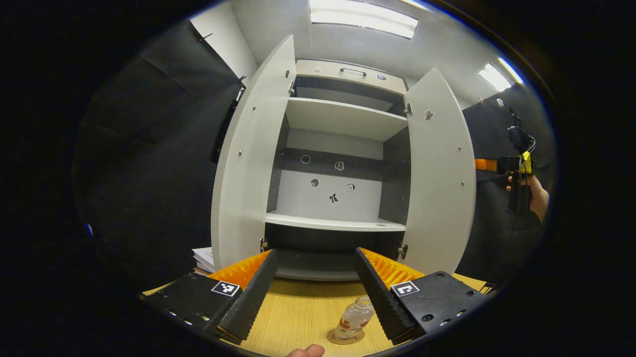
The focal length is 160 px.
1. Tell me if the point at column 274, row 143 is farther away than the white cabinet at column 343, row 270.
No.
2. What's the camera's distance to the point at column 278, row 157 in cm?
Approximately 62.6 cm.
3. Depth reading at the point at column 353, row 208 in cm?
About 76.6 cm from the camera.
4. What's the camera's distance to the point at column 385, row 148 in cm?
About 77.1 cm from the camera.
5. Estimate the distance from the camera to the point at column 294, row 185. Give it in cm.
That's 75.3 cm.
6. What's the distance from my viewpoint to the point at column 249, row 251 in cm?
That's 30.5 cm.
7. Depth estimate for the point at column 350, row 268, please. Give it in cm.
That's 54.5 cm.
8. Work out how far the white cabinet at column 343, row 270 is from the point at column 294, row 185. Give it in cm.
48.5 cm
